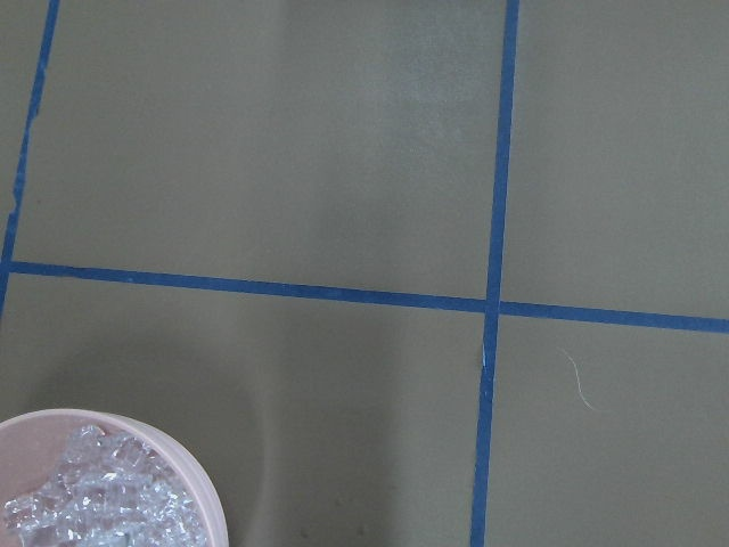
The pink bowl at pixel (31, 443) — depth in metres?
0.358 m
